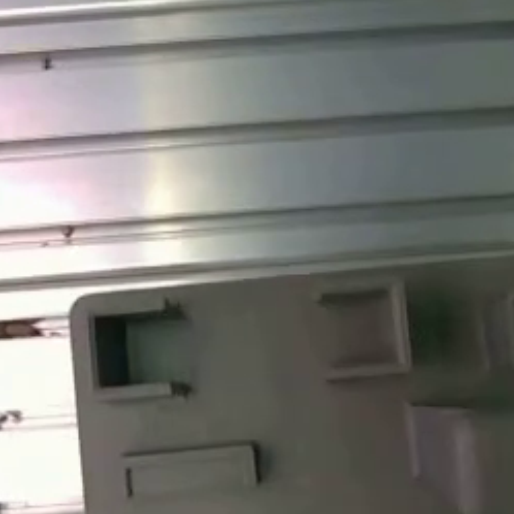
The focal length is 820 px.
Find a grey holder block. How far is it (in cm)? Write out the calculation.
Location: (201, 469)
Endpoints: (124, 478), (256, 465)
Apparent size = √((256 - 124)² + (478 - 465)²) = 133 px
Actual size ≈ 5.5 cm
Distance from the camera = focal length × actual size / apparent size = 820 × 5.5 / 133 = 33.9 cm
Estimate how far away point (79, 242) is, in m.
0.362
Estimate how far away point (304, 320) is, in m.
0.353
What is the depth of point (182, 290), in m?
0.355
